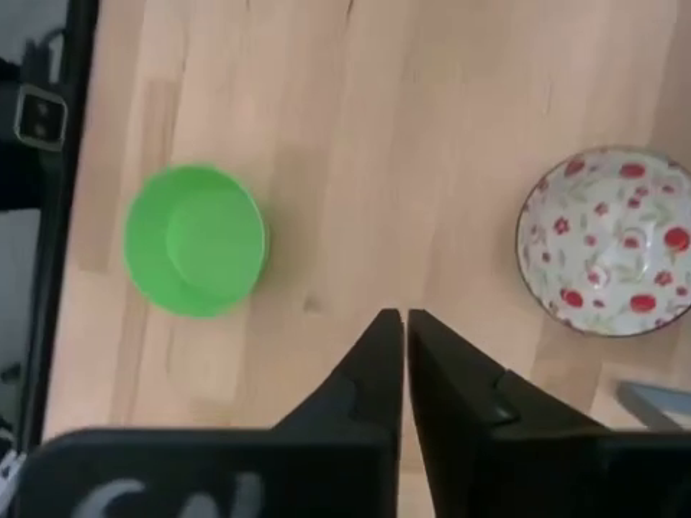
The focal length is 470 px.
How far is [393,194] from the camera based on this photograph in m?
0.375

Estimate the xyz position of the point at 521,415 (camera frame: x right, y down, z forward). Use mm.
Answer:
(23, 20, 60)

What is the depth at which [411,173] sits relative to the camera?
372 mm

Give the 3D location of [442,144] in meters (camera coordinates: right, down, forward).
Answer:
(0.077, -0.091, 0.367)

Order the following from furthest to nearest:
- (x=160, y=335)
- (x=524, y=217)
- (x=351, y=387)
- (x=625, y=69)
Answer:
(x=160, y=335) → (x=625, y=69) → (x=524, y=217) → (x=351, y=387)

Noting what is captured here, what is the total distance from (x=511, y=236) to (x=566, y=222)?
1.59 inches

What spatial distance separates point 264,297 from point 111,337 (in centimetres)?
15.6

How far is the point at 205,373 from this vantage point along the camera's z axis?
0.414 metres

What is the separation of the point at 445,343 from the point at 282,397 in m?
0.342

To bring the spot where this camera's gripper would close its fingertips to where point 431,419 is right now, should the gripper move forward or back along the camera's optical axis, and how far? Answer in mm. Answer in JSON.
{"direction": "back", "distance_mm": 30}

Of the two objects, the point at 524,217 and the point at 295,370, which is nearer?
the point at 524,217

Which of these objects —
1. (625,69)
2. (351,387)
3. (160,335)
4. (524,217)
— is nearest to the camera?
(351,387)

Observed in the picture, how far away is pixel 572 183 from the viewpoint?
12.64 inches

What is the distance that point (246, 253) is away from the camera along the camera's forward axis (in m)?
0.397

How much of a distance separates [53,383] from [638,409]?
0.500 m

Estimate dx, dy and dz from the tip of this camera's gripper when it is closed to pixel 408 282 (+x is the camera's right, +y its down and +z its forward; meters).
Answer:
(0.038, 0.001, 0.267)

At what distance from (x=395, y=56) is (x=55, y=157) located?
319mm

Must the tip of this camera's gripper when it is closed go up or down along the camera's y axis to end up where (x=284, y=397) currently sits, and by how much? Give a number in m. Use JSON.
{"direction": "down", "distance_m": 0.101}

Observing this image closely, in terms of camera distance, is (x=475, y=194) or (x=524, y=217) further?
(x=475, y=194)

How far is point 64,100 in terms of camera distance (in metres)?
0.415

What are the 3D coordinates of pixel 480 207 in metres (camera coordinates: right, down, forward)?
(0.106, -0.040, 0.363)

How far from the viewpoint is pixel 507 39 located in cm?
35.4

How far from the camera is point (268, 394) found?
0.404 metres

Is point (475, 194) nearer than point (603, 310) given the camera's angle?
No

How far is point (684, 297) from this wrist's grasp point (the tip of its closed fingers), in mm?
274

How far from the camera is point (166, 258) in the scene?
408 millimetres

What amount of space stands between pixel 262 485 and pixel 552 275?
34.2 centimetres
